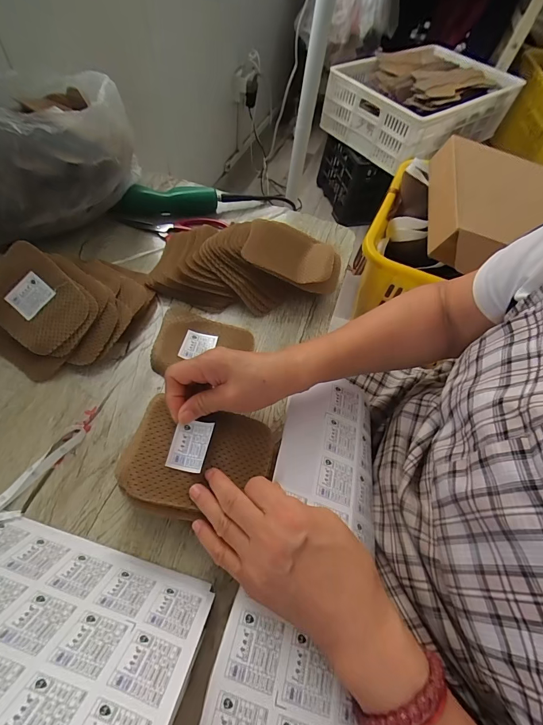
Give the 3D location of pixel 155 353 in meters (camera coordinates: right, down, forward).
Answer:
(-0.142, -0.012, 0.410)

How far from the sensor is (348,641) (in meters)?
0.23

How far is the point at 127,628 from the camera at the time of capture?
0.798 feet

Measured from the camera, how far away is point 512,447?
0.21 m

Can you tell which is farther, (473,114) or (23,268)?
(473,114)

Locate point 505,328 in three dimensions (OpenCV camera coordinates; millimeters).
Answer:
(183, -28, 277)

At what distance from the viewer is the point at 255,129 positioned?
5.422ft

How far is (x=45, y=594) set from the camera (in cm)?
25.1

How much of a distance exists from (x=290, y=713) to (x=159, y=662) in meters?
0.09

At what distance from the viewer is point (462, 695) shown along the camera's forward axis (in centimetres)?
28.9

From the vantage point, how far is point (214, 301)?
1.530 feet

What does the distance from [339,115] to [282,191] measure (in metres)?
0.40

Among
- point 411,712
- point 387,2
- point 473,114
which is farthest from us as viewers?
point 387,2

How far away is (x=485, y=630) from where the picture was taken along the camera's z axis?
0.710 ft

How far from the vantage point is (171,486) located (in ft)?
0.99

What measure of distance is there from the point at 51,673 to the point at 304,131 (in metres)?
1.23

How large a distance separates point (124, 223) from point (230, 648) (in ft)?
1.86

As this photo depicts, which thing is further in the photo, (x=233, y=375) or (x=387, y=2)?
(x=387, y=2)

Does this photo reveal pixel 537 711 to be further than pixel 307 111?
No

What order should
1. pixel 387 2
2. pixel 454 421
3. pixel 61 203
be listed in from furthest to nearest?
pixel 387 2 > pixel 61 203 > pixel 454 421

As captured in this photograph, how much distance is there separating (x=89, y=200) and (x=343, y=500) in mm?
507

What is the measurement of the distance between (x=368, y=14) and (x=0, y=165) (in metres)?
1.90

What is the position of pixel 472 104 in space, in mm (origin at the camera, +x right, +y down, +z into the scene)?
(693, -898, 1182)
